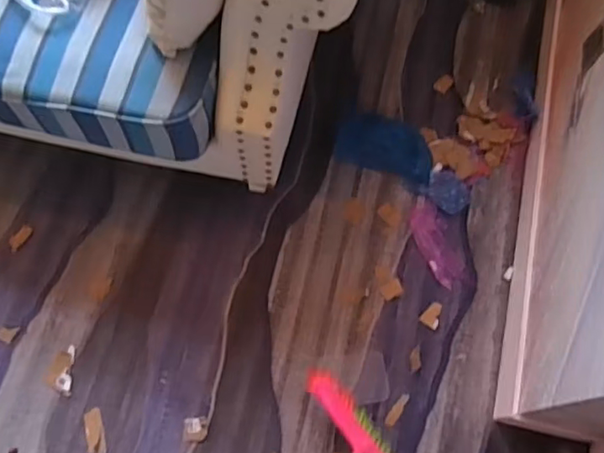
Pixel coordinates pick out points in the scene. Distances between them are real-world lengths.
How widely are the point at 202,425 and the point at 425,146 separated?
832mm

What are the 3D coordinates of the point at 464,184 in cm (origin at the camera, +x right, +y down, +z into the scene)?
(39.9, -10.3, 139.3)

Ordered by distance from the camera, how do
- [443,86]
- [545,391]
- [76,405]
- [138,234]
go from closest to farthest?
[545,391] < [76,405] < [138,234] < [443,86]

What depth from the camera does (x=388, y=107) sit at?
1.468 metres

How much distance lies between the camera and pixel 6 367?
122.7cm

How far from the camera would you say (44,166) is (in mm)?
1403

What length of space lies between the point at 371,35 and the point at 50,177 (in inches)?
35.25

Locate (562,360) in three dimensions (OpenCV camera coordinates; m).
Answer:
(0.453, 0.234, 0.986)

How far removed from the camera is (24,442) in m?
1.167

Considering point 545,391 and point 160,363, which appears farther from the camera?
point 160,363

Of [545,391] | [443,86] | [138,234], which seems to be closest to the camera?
[545,391]

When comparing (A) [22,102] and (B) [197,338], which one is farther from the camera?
(B) [197,338]

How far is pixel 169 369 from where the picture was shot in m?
1.230

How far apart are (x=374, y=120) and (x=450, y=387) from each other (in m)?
0.663

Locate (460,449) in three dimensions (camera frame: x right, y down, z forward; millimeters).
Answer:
(328, 460, 1173)

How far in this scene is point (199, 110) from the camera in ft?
3.414

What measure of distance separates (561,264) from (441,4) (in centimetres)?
85.1

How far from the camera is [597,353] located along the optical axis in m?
0.878

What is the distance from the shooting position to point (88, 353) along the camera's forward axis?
48.51 inches

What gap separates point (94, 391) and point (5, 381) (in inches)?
7.58

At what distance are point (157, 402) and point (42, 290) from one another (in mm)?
364

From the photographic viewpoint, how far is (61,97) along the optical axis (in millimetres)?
1027

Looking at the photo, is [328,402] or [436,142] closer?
[328,402]
